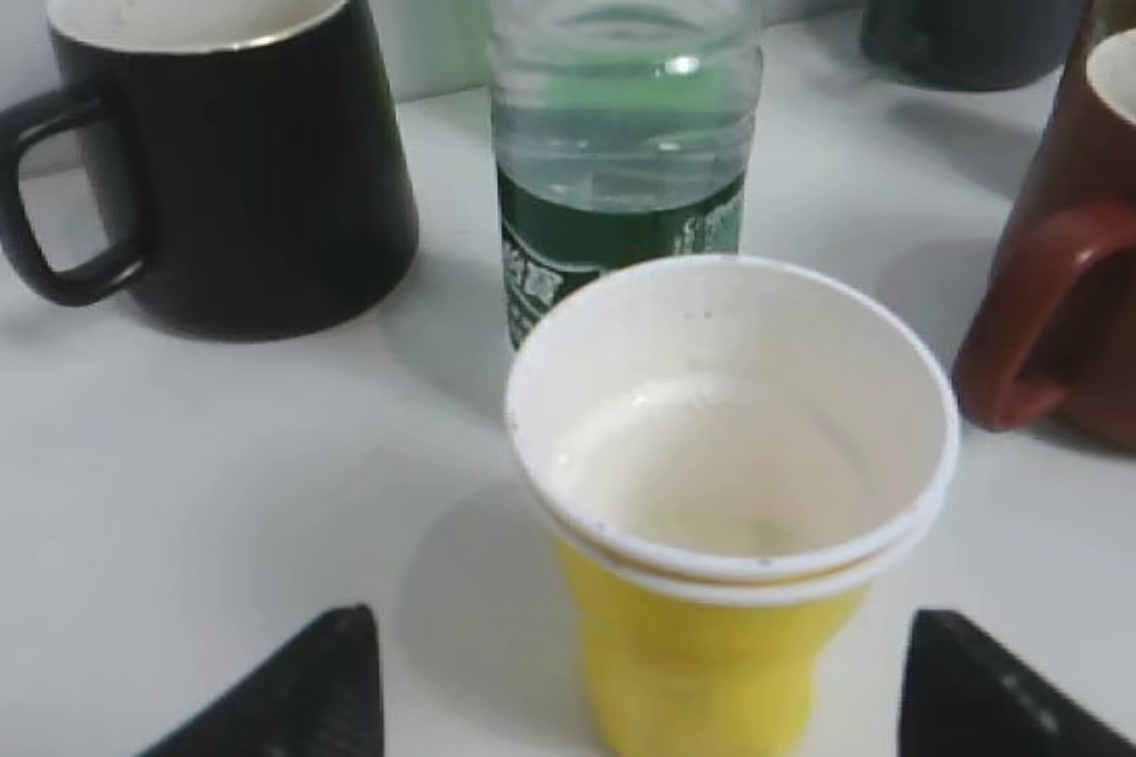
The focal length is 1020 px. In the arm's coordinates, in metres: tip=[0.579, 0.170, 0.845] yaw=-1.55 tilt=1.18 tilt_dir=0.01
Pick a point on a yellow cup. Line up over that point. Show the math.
Yellow cup: at (726, 507)
Going straight down, the gripper lands: below the image
Gap right in the image ~ 0.019 m
Gap up in the image ~ 0.067 m
Image right, in the arm's axes = (cos(yaw), sin(yaw)) = (cos(-1.55), sin(-1.55)) = (0.021, -1.000)
Image up, in the arm's axes = (-sin(yaw), cos(yaw)) = (1.000, 0.021)
Move = gap right * image right + gap up * image up = 0.019 * (0.021, -1.000) + 0.067 * (1.000, 0.021) = (0.067, -0.018) m
Goal = tip + move = (0.579, 0.170) + (0.067, -0.018) = (0.646, 0.152) m
Distance to move = sqrt(0.067**2 + (-0.018)**2) = 0.069 m
Lined up before moving (within 0.02 m)? 0.069 >= 0.02, so no
